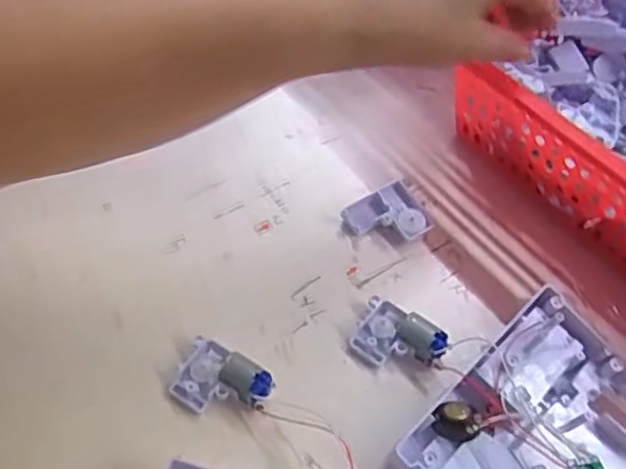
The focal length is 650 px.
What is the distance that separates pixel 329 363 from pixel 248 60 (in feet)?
0.570

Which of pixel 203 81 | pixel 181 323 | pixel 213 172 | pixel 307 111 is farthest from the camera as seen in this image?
pixel 307 111

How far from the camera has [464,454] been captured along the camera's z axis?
0.323 m

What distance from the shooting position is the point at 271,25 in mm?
286

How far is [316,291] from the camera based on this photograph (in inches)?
15.47

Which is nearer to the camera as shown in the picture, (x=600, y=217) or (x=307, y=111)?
(x=600, y=217)

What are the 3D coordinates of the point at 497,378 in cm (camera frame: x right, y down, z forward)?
(9.7, 7.6, 34.3)

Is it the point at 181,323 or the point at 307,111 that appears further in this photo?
the point at 307,111

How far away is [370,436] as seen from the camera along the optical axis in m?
0.340

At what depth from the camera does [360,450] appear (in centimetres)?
33.5

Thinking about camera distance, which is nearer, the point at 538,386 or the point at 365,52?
the point at 365,52

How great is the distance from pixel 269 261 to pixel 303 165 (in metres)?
0.086

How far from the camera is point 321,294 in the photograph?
15.44 inches

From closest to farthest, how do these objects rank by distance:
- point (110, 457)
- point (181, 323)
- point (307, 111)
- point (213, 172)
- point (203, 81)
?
point (203, 81) → point (110, 457) → point (181, 323) → point (213, 172) → point (307, 111)

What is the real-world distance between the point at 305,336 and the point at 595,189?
19.2 centimetres

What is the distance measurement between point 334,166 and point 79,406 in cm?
23.3

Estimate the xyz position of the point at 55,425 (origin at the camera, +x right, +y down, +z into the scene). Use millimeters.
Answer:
(-131, 97, 324)

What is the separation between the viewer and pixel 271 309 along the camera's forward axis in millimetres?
381

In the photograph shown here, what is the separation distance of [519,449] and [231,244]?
202 millimetres

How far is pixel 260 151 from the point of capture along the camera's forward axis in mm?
455

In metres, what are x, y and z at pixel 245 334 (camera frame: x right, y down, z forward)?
(-0.038, 0.057, 0.367)

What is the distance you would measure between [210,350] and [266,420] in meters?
0.047

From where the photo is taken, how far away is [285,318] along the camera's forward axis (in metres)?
0.378
